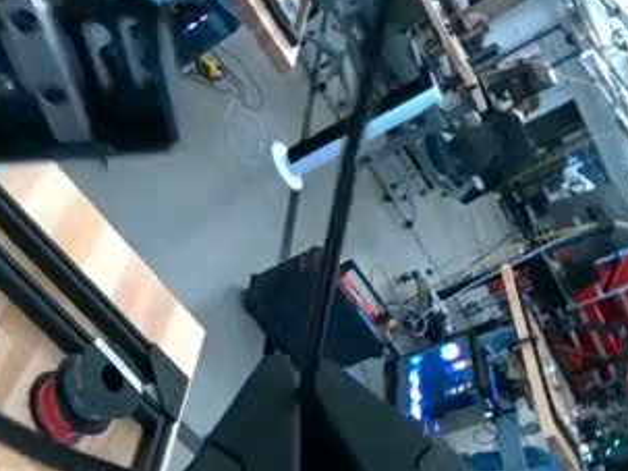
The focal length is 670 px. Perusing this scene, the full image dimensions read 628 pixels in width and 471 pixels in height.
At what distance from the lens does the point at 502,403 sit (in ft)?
11.508

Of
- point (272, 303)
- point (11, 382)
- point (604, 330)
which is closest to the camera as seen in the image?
point (11, 382)

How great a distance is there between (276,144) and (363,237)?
87.4 centimetres

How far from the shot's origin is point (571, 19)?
510.7 centimetres

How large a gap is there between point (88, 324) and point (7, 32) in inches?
19.91

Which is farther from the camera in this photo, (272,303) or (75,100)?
(272,303)

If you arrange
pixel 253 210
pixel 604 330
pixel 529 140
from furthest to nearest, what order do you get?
pixel 529 140
pixel 604 330
pixel 253 210

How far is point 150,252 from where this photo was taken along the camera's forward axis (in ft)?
7.358

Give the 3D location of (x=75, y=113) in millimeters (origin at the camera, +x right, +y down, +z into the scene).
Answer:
(-58, -30, 159)

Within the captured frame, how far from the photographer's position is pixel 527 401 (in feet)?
11.483

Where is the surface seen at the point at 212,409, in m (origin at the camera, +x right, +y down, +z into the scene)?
(-0.342, 0.580, 2.178)

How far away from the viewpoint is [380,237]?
4.499 m

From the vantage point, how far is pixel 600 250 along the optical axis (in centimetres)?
391.3

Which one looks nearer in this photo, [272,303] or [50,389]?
[50,389]

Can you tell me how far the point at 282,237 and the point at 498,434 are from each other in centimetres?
149.7

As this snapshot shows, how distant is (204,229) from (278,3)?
96.7 cm

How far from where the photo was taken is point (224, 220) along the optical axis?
284.6 centimetres

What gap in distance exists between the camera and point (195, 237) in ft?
8.436

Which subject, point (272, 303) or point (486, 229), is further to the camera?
point (486, 229)

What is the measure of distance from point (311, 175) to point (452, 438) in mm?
1702

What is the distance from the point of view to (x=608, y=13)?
5.092 meters

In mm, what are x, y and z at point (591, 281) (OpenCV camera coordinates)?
(1539, 263, 3927)

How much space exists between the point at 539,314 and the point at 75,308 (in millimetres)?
3515
